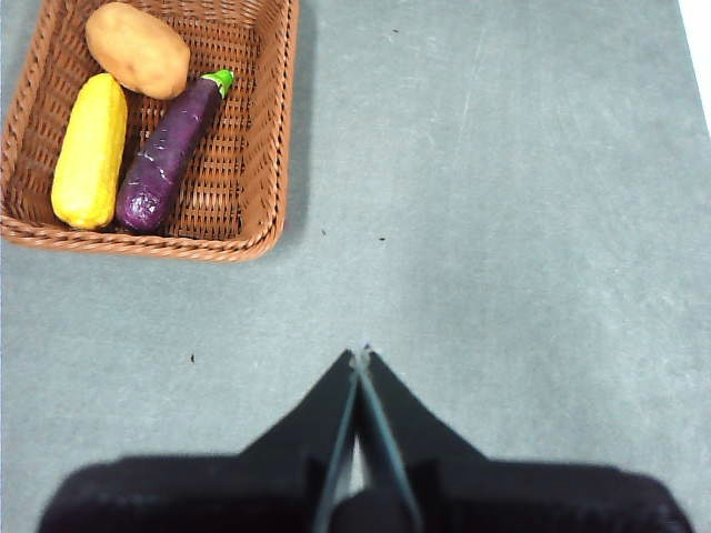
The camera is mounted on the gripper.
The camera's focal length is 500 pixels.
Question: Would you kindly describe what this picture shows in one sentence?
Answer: A dark gripper points over a grey surface, with a woven brown basket at the upper left holding a potato, a yellow corn-like item and a purple eggplant.

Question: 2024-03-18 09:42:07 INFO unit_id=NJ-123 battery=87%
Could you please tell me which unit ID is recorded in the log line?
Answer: The unit ID recorded is NJ-123.

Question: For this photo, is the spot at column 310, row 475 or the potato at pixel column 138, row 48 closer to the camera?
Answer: the spot at column 310, row 475

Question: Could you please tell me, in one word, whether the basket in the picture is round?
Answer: No

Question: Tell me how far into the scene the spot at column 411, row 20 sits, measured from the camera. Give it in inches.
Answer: 21.9 inches

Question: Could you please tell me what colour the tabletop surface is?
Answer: The surface is grey.

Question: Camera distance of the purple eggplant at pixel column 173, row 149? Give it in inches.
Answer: 15.1 inches

